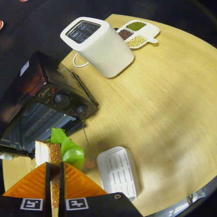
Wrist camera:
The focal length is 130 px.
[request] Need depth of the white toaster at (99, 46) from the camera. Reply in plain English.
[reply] From the viewpoint of this photo, the white toaster at (99, 46) is 28.2 centimeters away.
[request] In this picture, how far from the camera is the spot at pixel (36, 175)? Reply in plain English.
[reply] The spot at pixel (36, 175) is at a depth of 9.6 centimeters.
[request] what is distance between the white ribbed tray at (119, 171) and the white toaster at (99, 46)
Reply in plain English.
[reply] The white ribbed tray at (119, 171) and the white toaster at (99, 46) are 31.1 centimeters apart.
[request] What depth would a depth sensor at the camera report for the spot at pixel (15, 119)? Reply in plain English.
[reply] The camera is separated from the spot at pixel (15, 119) by 24.7 centimeters.
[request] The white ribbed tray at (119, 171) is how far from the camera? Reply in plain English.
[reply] Measured from the camera, the white ribbed tray at (119, 171) is 24.3 centimeters away.
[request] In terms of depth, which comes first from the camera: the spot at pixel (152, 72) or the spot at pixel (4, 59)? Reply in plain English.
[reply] In this photo, of the spot at pixel (152, 72) and the spot at pixel (4, 59), the one closer to the camera is the spot at pixel (152, 72).
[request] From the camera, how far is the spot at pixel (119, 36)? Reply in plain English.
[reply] From where the picture was taken, the spot at pixel (119, 36) is about 29.7 centimeters away.
